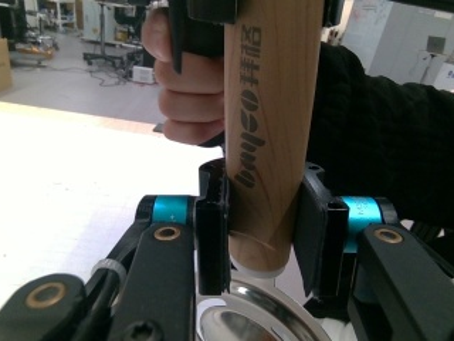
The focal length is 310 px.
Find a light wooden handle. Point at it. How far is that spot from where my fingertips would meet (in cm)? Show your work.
Where the fingertips would meet: pixel (256, 187), depth ≈ 11.2 cm
Light wooden handle: pixel (267, 134), depth ≈ 8.2 cm
Forward = object depth - fingertip depth = 8.2 - 11.2 = -3.0 cm
Right of the fingertips ≈ 0.0 cm
Down from the fingertips ≈ -1.6 cm
Distance = √(forward² + right² + down²) = √((-3.0)² + 0.0² + (-1.6)²) = 3.4 cm
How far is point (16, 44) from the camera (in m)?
3.08
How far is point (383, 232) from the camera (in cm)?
7.1
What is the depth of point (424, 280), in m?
0.06
